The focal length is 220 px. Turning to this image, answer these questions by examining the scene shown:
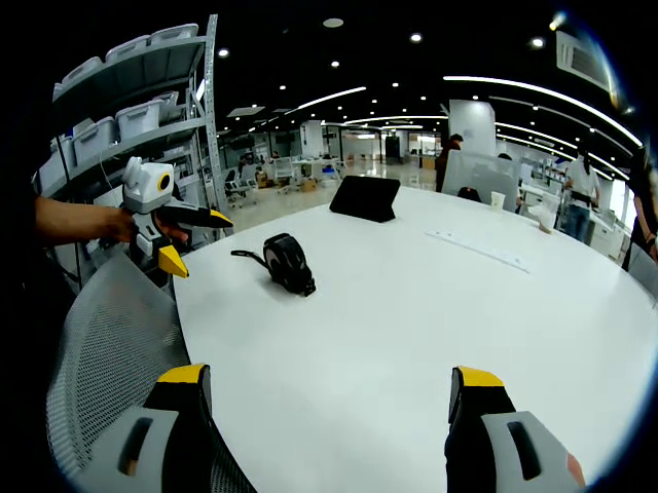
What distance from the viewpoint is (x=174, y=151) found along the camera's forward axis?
4.222 ft

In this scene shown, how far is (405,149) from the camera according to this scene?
5022 mm

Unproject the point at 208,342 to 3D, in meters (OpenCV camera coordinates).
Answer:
(-0.175, 0.116, 0.256)

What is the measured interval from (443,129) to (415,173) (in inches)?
62.39

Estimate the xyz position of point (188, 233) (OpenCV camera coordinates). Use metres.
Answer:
(-0.241, -0.045, 0.306)

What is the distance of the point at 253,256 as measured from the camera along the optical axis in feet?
1.554

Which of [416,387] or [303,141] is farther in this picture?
[303,141]

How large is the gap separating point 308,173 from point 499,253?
14.457 feet

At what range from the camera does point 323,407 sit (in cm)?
18.2

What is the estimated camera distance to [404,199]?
0.874 meters

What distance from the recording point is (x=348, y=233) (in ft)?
1.840

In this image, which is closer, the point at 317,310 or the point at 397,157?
the point at 317,310

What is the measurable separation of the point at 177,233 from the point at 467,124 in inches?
228.36

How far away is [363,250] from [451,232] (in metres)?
0.286

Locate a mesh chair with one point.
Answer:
[114,359]

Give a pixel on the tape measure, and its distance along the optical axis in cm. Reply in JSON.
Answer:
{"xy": [289, 263], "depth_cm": 33.7}

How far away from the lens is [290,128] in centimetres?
501.6

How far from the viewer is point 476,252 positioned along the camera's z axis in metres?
0.444

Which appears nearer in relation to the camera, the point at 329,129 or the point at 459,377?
the point at 459,377
